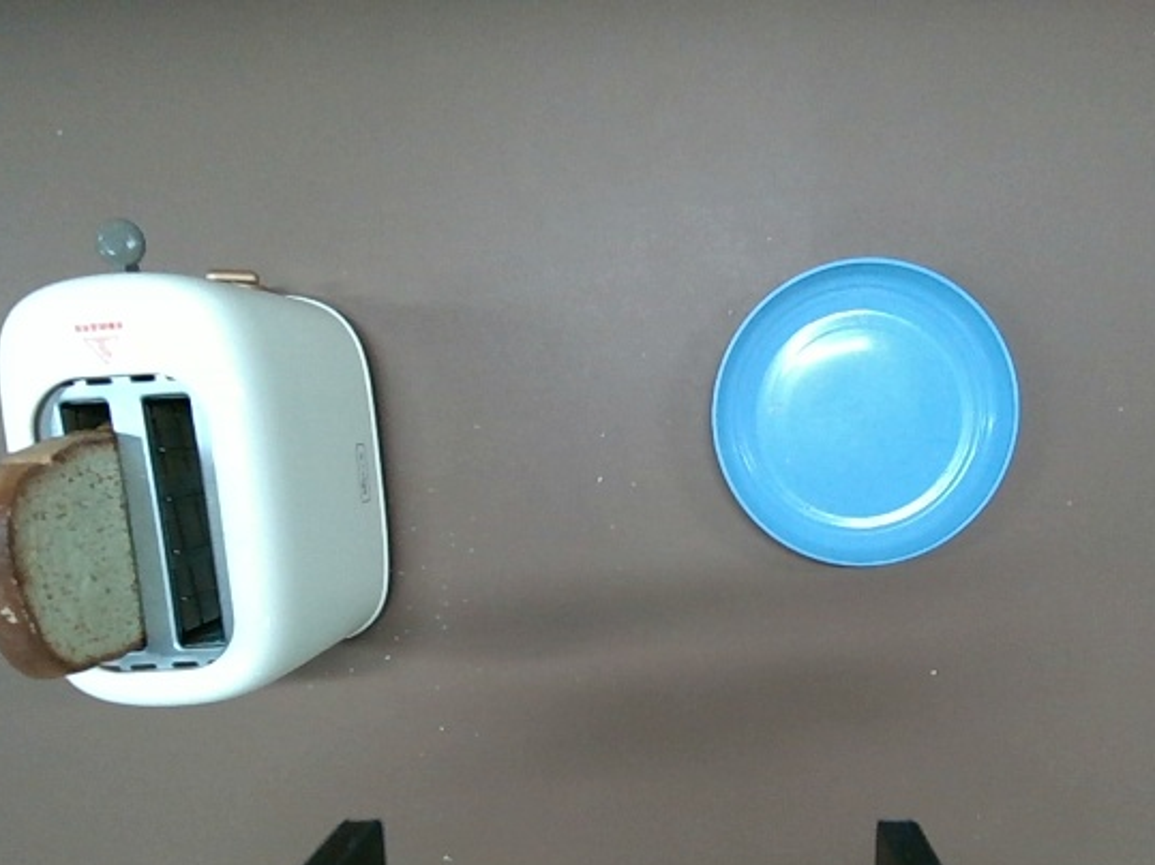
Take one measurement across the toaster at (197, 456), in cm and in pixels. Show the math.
Physical span ≈ 21.3 cm
Edges: (162, 275), (243, 691)
Apparent span = √((243 − 162)² + (691 − 275)²) = 424 px
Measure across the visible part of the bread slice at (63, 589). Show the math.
Physical span ≈ 10.5 cm
Edges: (40, 443), (76, 671)
Apparent span = √((76 − 40)² + (671 − 443)²) = 231 px
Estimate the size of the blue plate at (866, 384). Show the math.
Physical span ≈ 19.9 cm
Edges: (866, 260), (866, 564)
Apparent span = 564 − 260 = 304 px
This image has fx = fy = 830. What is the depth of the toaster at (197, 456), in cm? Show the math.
Depth = focal length × physical span ÷ apparent span = 830 × 21.3 ÷ 424 = 41.7 cm
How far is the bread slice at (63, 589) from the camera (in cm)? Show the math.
Depth = focal length × physical span ÷ apparent span = 830 × 10.5 ÷ 231 = 37.7 cm
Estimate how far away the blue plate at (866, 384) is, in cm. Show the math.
Depth = focal length × physical span ÷ apparent span = 830 × 19.9 ÷ 304 = 54.3 cm
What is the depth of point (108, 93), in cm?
54.0
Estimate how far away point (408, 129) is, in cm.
54.1
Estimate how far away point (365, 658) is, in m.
0.59
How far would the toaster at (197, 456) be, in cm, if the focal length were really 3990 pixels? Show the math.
Depth = focal length × physical span ÷ apparent span = 3990 × 21.3 ÷ 424 = 200.4 cm
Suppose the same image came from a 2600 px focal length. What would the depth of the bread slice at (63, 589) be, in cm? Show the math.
Depth = focal length × physical span ÷ apparent span = 2600 × 10.5 ÷ 231 = 118.2 cm
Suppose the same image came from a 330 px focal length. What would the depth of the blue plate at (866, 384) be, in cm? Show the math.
Depth = focal length × physical span ÷ apparent span = 330 × 19.9 ÷ 304 = 21.6 cm
